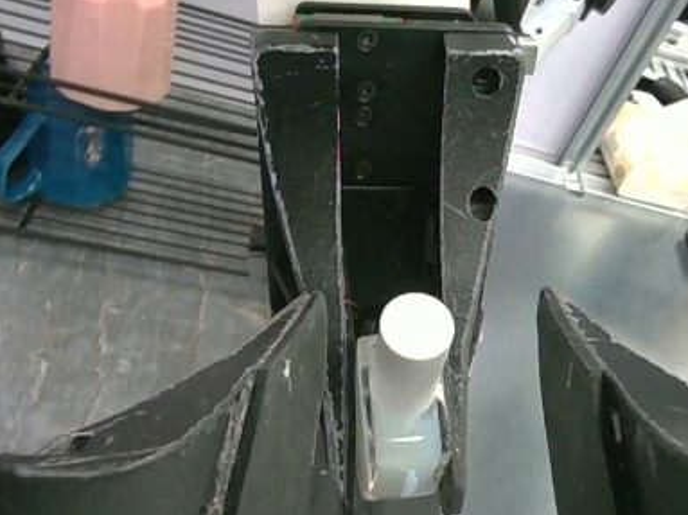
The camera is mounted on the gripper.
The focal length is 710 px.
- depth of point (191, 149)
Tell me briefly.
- Roughly 69.3 cm.
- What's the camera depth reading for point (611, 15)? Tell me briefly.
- Estimated at 73.2 cm.
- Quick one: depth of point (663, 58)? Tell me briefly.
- About 114.9 cm from the camera.
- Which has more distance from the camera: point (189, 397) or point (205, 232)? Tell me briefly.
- Farther: point (205, 232)
